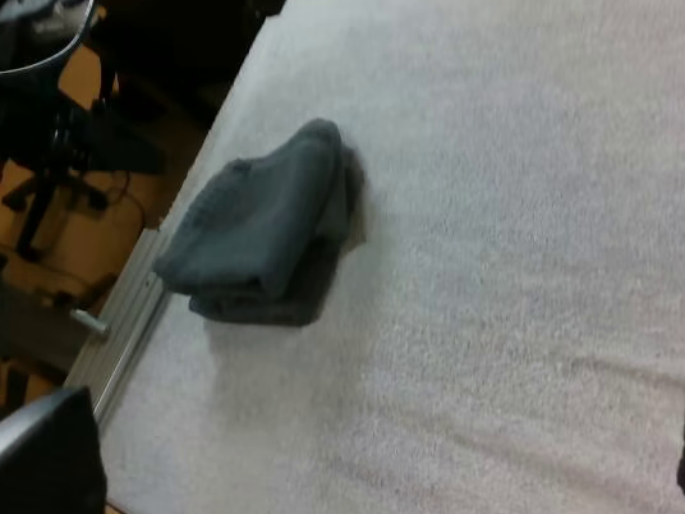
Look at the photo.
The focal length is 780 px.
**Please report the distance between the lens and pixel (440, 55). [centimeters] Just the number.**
69.9

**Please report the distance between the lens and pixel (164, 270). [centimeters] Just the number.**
68.5

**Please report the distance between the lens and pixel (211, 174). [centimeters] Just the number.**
84.4

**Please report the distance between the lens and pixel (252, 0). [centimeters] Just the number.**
97.1

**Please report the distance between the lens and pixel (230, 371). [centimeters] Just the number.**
68.1

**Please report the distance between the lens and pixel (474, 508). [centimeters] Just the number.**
48.6

